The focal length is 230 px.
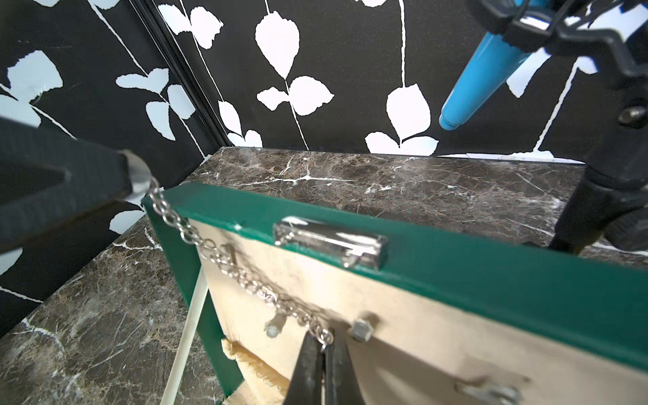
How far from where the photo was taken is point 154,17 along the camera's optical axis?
48.6 centimetres

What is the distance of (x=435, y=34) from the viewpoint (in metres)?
0.30

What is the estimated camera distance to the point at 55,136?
0.234ft

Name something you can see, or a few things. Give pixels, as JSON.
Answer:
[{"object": "shiny metal clasp", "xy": [330, 244]}, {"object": "jewelry chain", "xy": [239, 274]}]

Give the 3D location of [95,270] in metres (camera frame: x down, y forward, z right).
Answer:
(0.110, 0.433, -0.433)

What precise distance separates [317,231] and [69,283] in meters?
0.61

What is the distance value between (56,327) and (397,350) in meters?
0.54

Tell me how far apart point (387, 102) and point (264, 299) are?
0.37 meters

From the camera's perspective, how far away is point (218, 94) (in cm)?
57.2

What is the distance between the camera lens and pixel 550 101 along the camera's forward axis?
0.948 feet

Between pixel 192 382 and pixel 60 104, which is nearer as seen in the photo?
pixel 192 382

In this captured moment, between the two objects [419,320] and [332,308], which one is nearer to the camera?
[419,320]

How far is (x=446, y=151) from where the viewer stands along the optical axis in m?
0.39

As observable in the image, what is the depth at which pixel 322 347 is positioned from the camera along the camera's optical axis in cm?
8.1

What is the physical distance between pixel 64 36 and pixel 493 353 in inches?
27.15

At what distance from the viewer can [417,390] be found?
0.09m

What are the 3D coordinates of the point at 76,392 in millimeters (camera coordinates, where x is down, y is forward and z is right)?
(212, 280, -304)

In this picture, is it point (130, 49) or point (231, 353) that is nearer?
point (231, 353)
